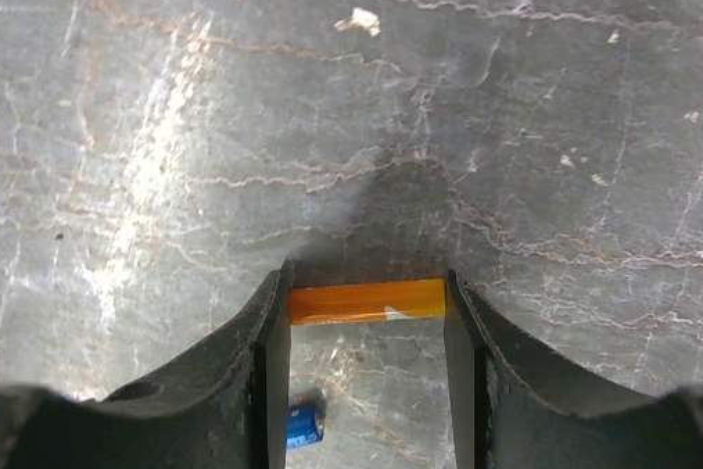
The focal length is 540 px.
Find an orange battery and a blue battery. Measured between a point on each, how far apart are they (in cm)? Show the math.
Orange battery: pixel (391, 300), depth ≈ 14.5 cm
Blue battery: pixel (305, 418), depth ≈ 15.7 cm
Gap in the image plane ≈ 4.4 cm
Depth gap = 15.7 − 14.5 = 1.2 cm
Straight-line distance = √(gap in the image plane² + depth gap²) = √(4.4² + 1.2²) = 4.6 cm
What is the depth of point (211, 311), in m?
0.155
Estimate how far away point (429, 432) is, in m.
0.166
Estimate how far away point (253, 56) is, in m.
0.137
